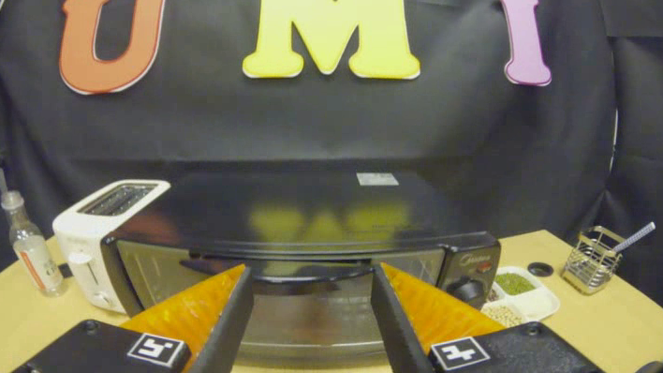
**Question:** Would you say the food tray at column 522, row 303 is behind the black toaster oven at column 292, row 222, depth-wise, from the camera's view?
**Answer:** Yep.

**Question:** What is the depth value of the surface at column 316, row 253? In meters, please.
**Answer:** 0.205 m.

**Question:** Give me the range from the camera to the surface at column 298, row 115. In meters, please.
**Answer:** 0.532 m.

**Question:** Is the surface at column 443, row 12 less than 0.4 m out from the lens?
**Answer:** Nope.

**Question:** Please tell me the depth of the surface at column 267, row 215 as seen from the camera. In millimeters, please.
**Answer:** 265 mm.

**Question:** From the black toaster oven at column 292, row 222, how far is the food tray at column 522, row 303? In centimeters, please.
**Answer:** 37.1 cm.

